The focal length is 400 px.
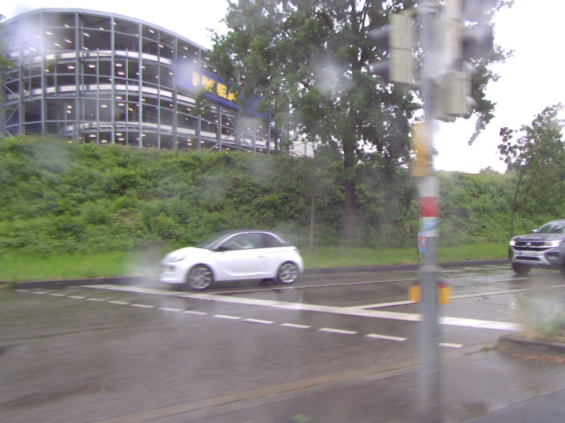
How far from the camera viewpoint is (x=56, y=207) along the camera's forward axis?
64.7 feet

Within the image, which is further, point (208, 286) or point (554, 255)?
point (554, 255)

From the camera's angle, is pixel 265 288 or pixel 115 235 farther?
pixel 115 235

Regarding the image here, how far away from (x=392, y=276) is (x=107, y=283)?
32.6 feet

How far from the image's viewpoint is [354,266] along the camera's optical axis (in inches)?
566

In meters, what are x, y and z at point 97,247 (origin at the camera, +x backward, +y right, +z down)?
(-16.27, -7.08, 1.36)

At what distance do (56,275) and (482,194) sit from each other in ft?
106

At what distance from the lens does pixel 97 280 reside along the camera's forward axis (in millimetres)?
11257

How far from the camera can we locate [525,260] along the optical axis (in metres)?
12.0

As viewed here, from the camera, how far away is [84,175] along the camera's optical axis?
22.6 m

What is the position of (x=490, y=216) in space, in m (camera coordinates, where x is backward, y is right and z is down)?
(-30.79, 16.64, 0.38)

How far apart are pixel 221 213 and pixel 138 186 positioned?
16.0 ft

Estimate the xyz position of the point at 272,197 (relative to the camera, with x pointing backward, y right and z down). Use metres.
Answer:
(-24.51, -0.56, -0.82)

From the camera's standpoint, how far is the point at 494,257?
17.4 meters

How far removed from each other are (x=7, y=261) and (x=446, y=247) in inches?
725

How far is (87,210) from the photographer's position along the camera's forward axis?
61.2 ft

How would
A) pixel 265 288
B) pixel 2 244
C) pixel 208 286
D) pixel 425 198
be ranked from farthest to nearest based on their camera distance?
pixel 2 244, pixel 265 288, pixel 208 286, pixel 425 198

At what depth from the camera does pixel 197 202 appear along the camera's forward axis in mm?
23765

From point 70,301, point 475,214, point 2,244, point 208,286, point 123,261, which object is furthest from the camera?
point 475,214

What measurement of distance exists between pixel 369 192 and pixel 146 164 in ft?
49.0

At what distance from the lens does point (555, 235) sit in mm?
11281

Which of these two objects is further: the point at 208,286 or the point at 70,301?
the point at 70,301

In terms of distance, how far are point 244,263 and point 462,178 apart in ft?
102
